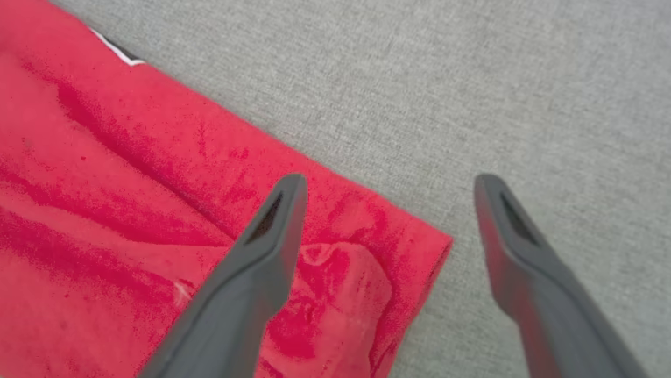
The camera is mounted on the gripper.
**Question:** Please identify which of point (631, 329) and point (128, 162) is nearest the camera.
1. point (128, 162)
2. point (631, 329)
**Answer:** 2

**Question:** From where this photo was taken, how far away is point (587, 370)?
1. 6 cm
2. 2 cm
3. 4 cm
4. 3 cm
**Answer:** 1

**Question:** Determine the additional camera distance of point (7, 155) over point (643, 349).
1. 6 cm
2. 4 cm
3. 2 cm
**Answer:** 2

**Question:** What's the depth of point (345, 193) in this frame?
1. 48 cm
2. 82 cm
3. 29 cm
4. 17 cm
**Answer:** 4

**Question:** Estimate how far from the lens point (627, 39) is.
1. 9 cm
2. 18 cm
**Answer:** 2

**Question:** need distance point (587, 370) to point (643, 349)
1. 8 cm
2. 13 cm
**Answer:** 2

